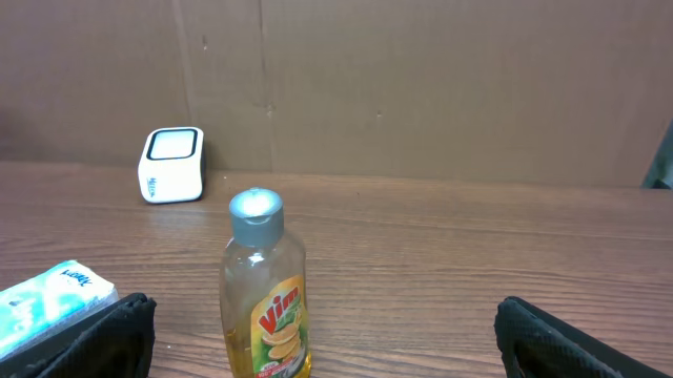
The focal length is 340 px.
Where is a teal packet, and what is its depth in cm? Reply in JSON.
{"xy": [66, 294], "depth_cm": 20.1}
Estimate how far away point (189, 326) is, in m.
0.317
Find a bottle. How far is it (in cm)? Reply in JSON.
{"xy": [263, 272], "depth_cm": 20.4}
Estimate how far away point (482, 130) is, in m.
0.578
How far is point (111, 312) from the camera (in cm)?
7.5
